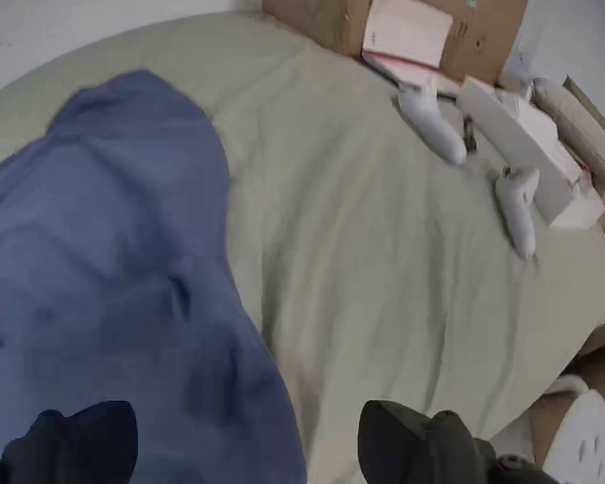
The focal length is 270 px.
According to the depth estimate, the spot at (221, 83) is 9.0 inches from the camera.
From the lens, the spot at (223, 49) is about 11.3 inches away.
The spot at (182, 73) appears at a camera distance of 9.4 inches.
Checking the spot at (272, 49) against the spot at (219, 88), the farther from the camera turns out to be the spot at (272, 49).
